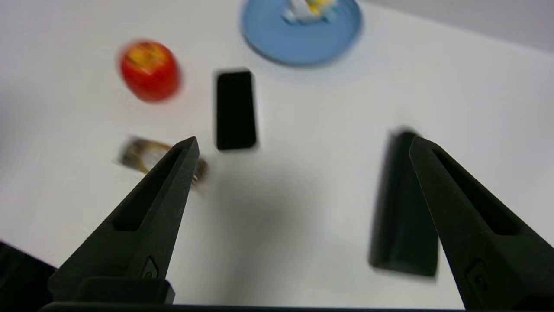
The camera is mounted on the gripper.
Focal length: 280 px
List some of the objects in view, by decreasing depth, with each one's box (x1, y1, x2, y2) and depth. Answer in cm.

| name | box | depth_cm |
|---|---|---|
| blue plate | [242, 0, 362, 66] | 46.4 |
| black smartphone | [216, 70, 257, 150] | 35.4 |

